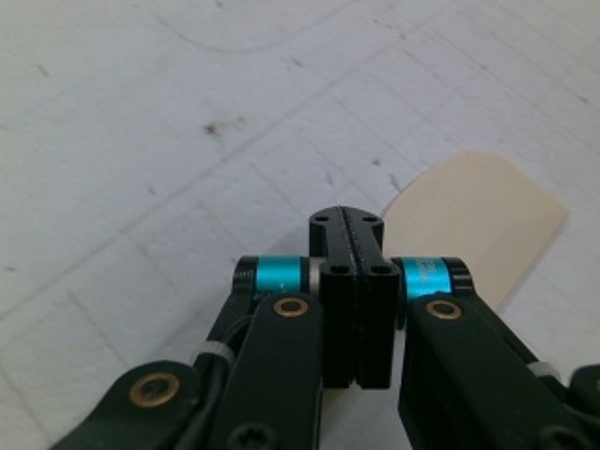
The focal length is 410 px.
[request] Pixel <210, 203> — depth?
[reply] Estimated at 11.7 cm.
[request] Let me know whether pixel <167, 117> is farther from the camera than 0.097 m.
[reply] Yes.
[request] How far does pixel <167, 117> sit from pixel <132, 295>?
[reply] Close to 5.7 cm.
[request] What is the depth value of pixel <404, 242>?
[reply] Roughly 10.8 cm.
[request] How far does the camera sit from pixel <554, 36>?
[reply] Close to 17.1 cm.
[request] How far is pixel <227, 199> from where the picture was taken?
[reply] Looks like 11.8 cm.
